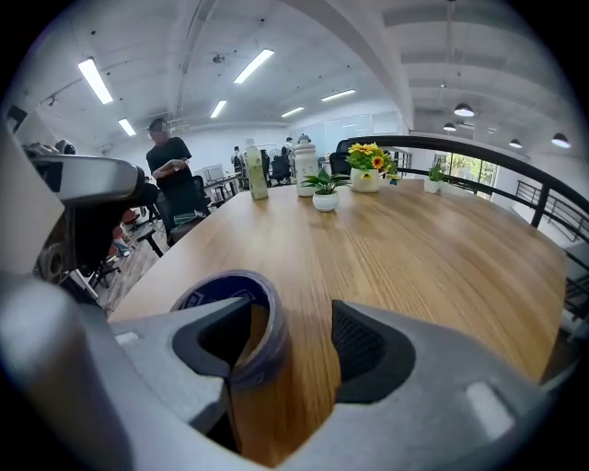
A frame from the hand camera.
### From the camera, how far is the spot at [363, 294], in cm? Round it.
13 centimeters

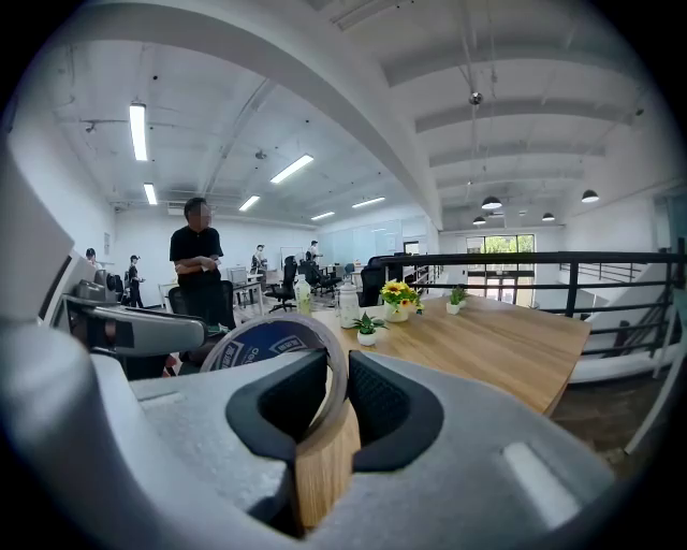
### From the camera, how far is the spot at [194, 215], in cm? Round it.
113 centimeters

